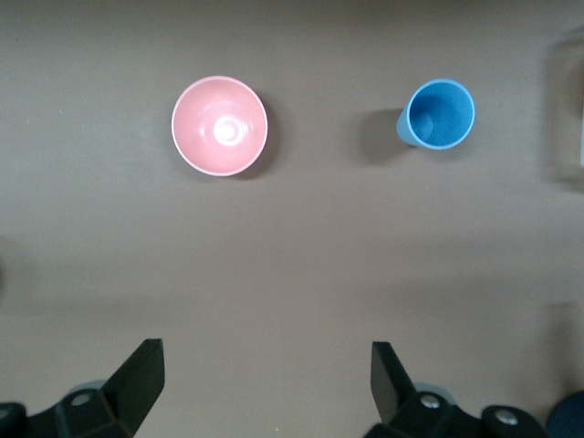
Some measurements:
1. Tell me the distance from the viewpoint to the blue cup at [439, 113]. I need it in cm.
50.2cm.
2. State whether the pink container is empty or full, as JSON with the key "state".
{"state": "empty"}
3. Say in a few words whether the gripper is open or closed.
Open, jaws wide apart
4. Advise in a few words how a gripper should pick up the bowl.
Pinch its rim gently
